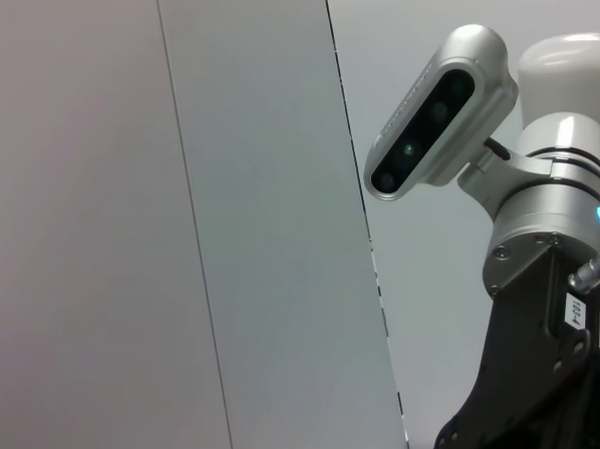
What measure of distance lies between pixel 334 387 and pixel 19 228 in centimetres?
49.1

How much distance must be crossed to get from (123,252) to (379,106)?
501 millimetres

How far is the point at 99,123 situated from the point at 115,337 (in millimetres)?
187

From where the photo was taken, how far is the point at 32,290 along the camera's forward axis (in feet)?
1.519

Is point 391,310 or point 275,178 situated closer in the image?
point 275,178

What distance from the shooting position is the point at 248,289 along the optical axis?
690 millimetres

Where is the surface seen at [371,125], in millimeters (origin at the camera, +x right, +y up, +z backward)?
(108, 149, -920)

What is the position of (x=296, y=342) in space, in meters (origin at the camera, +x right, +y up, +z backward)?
(-0.004, -0.146, -0.757)

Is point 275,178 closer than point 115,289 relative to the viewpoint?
No

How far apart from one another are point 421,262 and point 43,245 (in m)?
0.602

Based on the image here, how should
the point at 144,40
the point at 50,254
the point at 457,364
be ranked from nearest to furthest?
the point at 50,254 → the point at 144,40 → the point at 457,364

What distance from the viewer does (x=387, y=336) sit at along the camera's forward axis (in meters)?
0.972

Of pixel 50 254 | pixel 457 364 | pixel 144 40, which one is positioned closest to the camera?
pixel 50 254

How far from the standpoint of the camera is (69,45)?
1.710ft

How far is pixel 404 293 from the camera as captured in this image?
953 millimetres

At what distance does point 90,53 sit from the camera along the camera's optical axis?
540mm

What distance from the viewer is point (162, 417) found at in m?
0.556

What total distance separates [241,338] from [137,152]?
232mm

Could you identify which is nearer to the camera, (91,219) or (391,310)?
(91,219)

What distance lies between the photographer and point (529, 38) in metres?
0.797

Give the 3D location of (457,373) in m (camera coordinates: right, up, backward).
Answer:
(0.235, -0.223, -0.923)

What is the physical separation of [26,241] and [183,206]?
0.582 feet

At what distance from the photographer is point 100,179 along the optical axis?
0.531 meters
